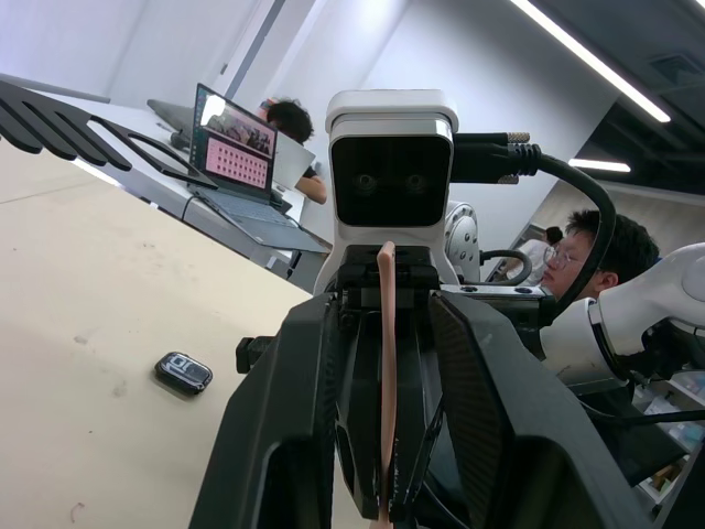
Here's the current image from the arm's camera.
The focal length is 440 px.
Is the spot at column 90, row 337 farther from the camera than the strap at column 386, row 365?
yes
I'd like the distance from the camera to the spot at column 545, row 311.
17.8 centimetres
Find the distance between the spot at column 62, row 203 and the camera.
46.1 centimetres
